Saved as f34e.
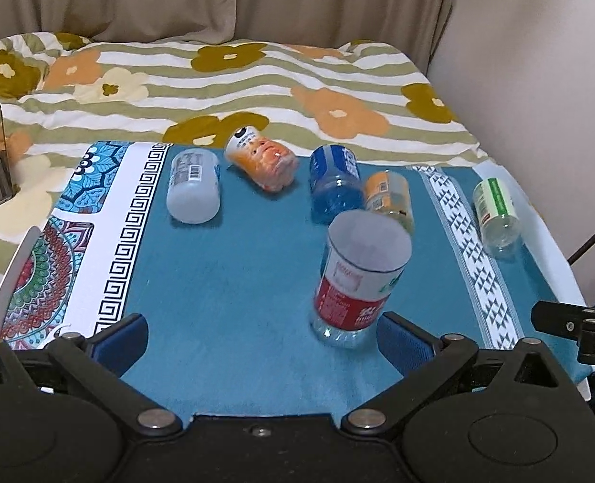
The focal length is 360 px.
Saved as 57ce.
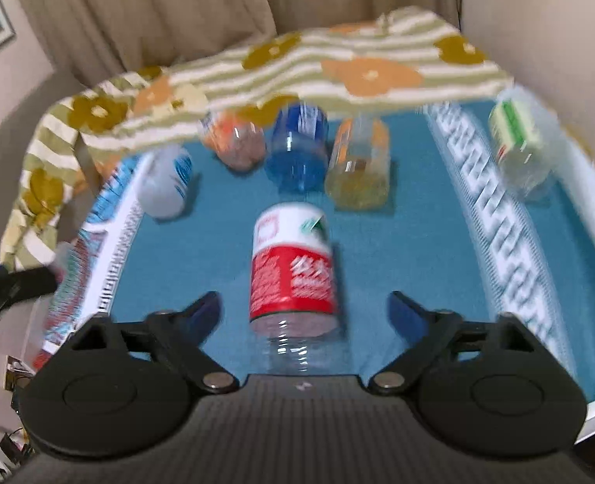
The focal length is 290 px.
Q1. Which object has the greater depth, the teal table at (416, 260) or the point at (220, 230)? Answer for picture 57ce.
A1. The point at (220, 230).

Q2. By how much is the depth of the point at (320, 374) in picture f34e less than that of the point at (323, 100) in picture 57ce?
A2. 336 millimeters.

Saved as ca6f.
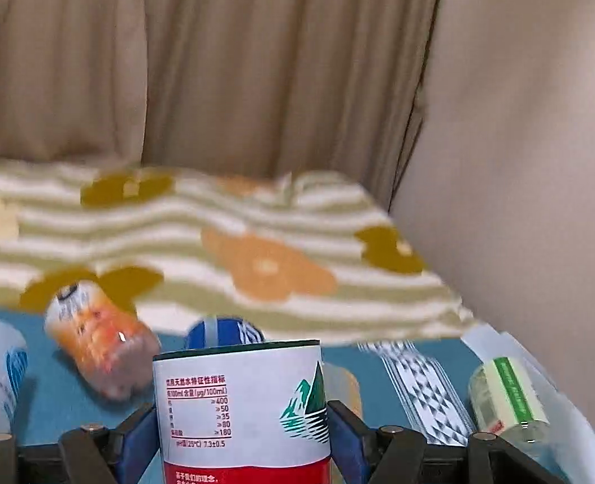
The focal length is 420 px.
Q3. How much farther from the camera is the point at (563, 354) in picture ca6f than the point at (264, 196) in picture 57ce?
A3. 397 millimeters.

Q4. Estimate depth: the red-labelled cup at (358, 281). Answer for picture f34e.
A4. 255 millimeters.

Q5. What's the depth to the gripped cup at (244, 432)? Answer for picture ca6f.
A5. 109 millimeters.

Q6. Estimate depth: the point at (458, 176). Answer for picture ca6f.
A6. 1070 millimeters.

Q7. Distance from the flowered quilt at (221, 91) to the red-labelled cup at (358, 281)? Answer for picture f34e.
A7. 865 millimeters.

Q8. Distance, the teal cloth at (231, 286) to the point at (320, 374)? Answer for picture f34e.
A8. 127 millimeters.

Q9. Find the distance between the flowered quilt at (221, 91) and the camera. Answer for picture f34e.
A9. 942 millimeters.

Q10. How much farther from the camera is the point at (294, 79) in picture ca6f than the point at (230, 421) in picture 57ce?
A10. 1281 millimeters.

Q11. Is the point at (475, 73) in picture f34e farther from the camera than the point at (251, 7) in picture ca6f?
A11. No.

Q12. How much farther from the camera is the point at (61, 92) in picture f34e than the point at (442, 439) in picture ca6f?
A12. 556 millimeters.

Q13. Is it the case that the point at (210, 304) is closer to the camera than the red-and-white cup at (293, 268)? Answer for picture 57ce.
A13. Yes.

